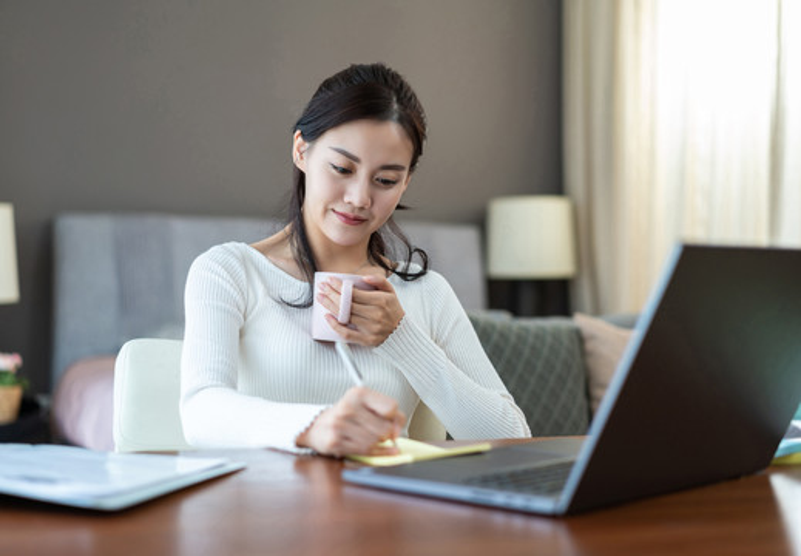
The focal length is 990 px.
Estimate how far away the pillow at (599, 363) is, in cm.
295.8
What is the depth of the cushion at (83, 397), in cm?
276.2
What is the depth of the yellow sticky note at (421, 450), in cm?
95.9
